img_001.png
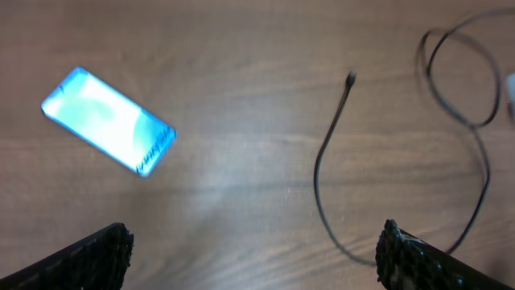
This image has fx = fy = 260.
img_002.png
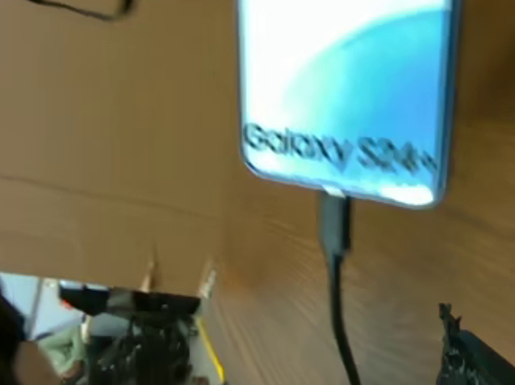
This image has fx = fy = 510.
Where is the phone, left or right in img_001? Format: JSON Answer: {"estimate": "left"}
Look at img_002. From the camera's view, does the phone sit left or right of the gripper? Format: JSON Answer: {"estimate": "right"}
